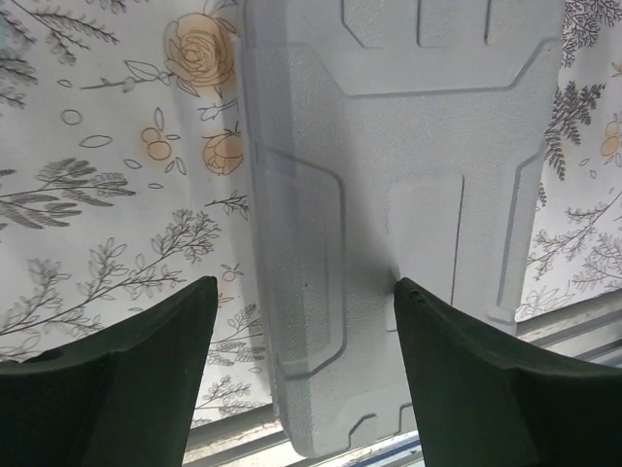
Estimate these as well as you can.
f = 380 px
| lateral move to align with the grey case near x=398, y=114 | right 33 mm |
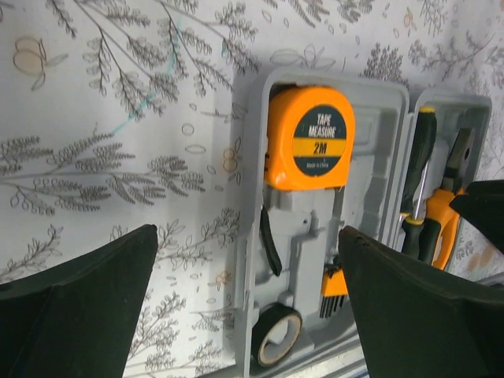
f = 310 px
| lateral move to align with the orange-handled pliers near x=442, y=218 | right 170 mm |
